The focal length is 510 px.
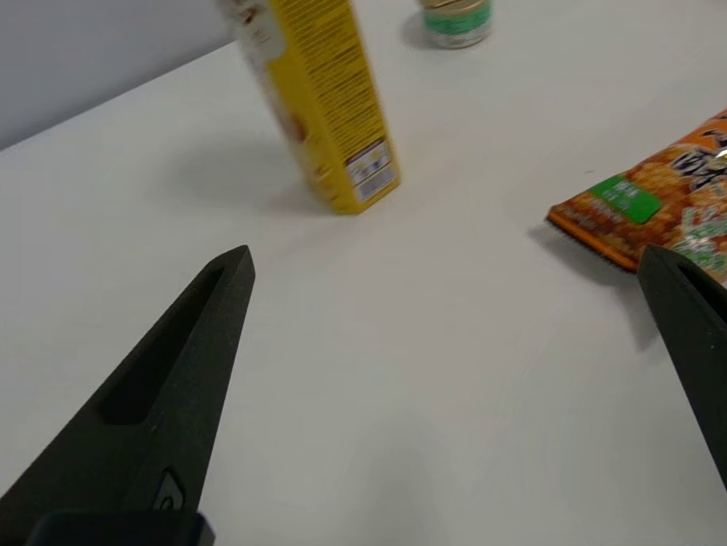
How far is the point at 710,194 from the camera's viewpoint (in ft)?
0.826

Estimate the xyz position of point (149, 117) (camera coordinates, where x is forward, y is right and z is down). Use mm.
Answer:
(494, -195, -142)

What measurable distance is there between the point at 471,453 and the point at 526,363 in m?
0.059

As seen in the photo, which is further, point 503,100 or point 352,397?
point 503,100

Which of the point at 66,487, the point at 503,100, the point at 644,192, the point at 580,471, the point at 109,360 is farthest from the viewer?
the point at 503,100

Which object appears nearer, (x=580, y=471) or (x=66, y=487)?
(x=66, y=487)

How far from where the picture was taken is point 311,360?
1.032 ft

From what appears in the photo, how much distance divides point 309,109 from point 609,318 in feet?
0.683

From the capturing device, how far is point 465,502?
0.249m

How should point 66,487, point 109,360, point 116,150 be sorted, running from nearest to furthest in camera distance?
point 66,487
point 109,360
point 116,150

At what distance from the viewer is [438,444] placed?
26.8cm

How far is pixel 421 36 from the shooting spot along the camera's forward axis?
0.467m

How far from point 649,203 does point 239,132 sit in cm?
33.1

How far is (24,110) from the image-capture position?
0.514 meters

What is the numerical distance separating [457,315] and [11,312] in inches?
12.90

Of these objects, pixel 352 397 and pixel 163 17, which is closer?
pixel 352 397

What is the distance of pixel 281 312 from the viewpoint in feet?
1.115

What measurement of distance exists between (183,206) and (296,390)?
0.193 m

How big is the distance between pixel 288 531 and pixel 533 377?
15.3cm

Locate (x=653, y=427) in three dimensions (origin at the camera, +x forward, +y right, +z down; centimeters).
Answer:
(24.3, 14.7, 7.8)

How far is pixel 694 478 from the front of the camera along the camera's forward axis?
0.226m

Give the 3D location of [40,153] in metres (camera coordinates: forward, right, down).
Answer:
(0.502, -0.295, -0.110)

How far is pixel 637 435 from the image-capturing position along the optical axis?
244 millimetres
